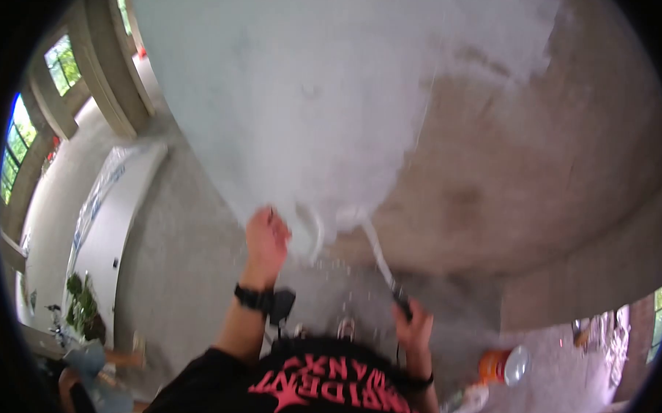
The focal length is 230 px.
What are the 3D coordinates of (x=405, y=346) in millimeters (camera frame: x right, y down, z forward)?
(137, 262, 344)

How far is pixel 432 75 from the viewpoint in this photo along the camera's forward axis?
341mm

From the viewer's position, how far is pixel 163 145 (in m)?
1.931

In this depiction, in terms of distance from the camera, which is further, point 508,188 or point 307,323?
point 307,323

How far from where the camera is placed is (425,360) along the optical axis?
33.6cm

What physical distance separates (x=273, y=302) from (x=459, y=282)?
1520 mm

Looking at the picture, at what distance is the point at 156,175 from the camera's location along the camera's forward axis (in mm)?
1897

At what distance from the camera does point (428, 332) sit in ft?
1.153

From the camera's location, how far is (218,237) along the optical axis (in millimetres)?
1469

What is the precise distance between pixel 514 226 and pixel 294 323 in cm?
141.3

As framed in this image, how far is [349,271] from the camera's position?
1481mm

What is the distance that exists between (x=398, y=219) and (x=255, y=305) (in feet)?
2.198

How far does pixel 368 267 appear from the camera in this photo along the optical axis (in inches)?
58.34

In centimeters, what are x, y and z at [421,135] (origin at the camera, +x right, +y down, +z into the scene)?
(21.0, -16.8, 48.1)

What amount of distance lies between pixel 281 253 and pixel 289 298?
8.1 centimetres

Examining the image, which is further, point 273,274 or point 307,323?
point 307,323

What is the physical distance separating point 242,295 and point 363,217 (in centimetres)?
24.0

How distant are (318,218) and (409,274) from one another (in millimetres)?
1099

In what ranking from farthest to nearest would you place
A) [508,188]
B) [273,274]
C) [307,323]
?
[307,323] → [508,188] → [273,274]

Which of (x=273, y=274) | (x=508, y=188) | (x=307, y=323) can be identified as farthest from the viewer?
(x=307, y=323)

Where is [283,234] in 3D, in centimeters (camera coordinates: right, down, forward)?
(-8.6, 5.0, 39.7)

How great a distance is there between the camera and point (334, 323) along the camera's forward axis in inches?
50.93
